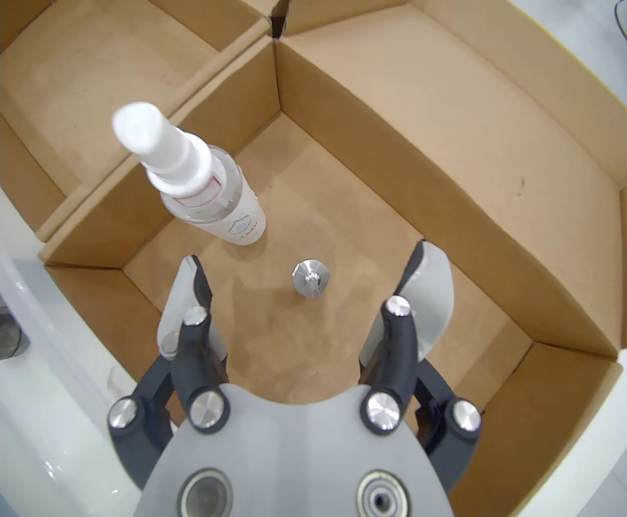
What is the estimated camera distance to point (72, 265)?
6.13 inches

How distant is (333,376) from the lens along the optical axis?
0.187m

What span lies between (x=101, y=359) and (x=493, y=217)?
1.048 feet

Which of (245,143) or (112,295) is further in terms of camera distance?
(245,143)

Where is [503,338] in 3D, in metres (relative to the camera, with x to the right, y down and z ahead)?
(0.173, 0.079, 0.188)

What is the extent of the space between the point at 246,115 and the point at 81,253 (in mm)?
157

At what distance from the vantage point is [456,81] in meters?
0.184

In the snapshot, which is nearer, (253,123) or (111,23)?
(253,123)

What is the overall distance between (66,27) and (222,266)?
33.8cm

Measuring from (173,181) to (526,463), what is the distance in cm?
25.3

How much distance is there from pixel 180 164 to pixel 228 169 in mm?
26

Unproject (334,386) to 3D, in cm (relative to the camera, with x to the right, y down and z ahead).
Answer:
(2.5, 11.3, 18.6)

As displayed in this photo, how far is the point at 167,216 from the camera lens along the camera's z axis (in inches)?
7.84

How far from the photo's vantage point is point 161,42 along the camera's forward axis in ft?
0.741

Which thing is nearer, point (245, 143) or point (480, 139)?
point (480, 139)

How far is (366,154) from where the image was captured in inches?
6.98

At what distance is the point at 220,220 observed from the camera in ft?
0.386

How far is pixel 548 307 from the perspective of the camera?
14.8cm

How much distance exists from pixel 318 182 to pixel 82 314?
0.617 ft

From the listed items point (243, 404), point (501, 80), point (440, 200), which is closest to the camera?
point (243, 404)

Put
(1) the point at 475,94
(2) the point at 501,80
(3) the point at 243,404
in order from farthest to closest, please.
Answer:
(2) the point at 501,80 → (1) the point at 475,94 → (3) the point at 243,404

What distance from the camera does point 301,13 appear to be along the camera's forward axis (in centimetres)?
14.9

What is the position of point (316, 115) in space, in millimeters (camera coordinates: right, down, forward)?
(10, -105, 185)
